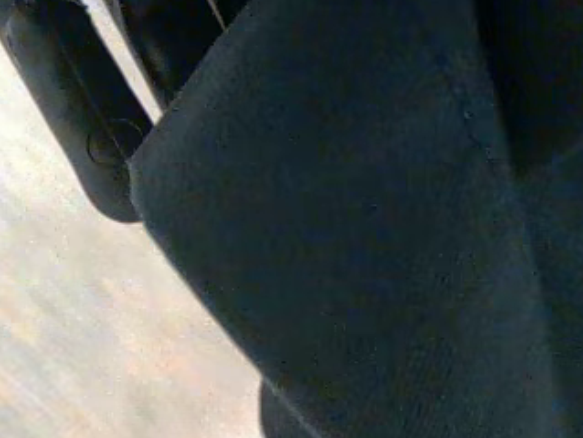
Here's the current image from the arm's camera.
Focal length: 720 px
i need the depth for the spot at (68, 276)
=> roughly 0.590 meters
what is distance between the spot at (26, 373) and the spot at (245, 404)
=> roughly 0.178 meters
Camera distance of the spot at (147, 265)?
=> roughly 0.605 meters
At what distance from the camera does the spot at (30, 128) appear?
=> roughly 0.593 meters
